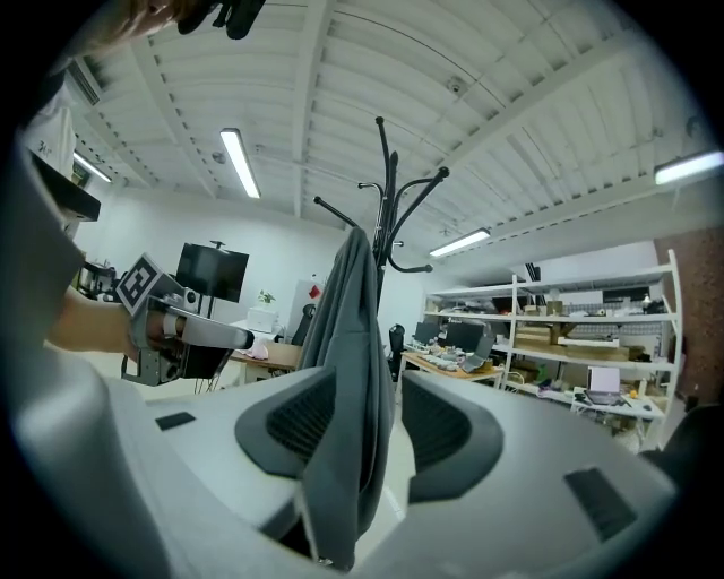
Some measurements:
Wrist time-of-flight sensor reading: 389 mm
What depth would a depth sensor at the camera report for pixel x=338, y=207? A rough figure will do. 9 feet
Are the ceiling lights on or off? The ceiling lights are on.
Give me the depth of pixel x=275, y=236. A rough figure will do. 9 feet
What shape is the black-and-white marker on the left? The black-and-white marker is square.
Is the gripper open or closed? Partly open, around the fabric
Can you estimate how far pixel x=269, y=304 is from the garment at x=350, y=373? A rough figure will do. 7 feet
Quick one: the garment at x=350, y=373 or pixel x=510, y=309, which is farther out from the camera? pixel x=510, y=309
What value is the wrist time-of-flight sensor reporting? 389 mm
